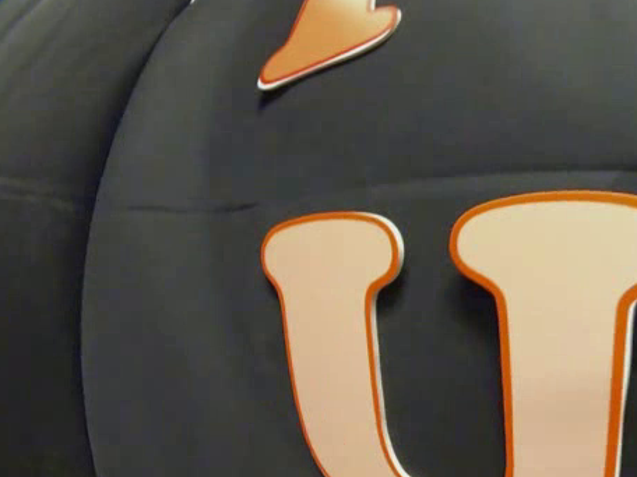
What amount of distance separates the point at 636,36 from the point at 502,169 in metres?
0.181

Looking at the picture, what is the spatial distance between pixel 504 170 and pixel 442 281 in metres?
0.107

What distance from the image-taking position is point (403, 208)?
366mm

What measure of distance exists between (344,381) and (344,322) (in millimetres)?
56

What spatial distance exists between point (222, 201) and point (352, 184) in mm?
170

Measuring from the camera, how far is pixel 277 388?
0.422 metres

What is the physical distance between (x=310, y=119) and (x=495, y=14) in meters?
0.217

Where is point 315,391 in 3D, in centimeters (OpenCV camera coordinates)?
(-1.0, 15.1, 38.3)

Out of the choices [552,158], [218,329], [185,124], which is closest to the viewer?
[552,158]

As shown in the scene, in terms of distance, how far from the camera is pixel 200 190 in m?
0.531

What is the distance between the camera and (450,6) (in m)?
0.415

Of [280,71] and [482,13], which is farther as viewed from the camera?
[280,71]

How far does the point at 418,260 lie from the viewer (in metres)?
0.342

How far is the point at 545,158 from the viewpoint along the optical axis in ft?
0.974

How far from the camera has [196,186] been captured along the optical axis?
537mm

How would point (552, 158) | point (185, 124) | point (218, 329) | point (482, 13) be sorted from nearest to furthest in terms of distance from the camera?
1. point (552, 158)
2. point (482, 13)
3. point (218, 329)
4. point (185, 124)

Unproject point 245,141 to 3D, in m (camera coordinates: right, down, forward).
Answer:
(-0.093, -0.126, 0.509)

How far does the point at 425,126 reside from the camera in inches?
14.94

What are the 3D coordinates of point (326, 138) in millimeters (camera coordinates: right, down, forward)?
(1, -111, 443)

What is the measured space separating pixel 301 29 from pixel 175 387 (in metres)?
0.493

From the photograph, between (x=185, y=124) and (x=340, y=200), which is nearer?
(x=340, y=200)

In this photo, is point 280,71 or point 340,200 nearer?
point 340,200

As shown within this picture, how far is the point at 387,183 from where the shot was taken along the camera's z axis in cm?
38.6
